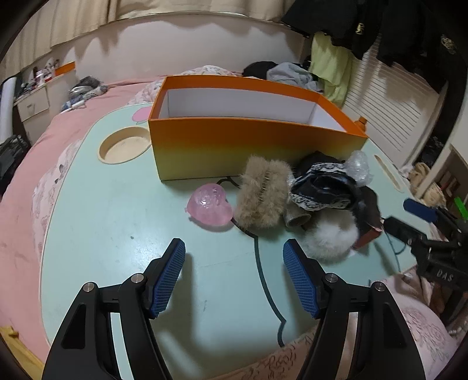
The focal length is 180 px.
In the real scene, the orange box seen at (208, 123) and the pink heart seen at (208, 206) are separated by 2.6 inches, point to point.
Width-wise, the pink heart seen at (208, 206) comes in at 1.5 inches.
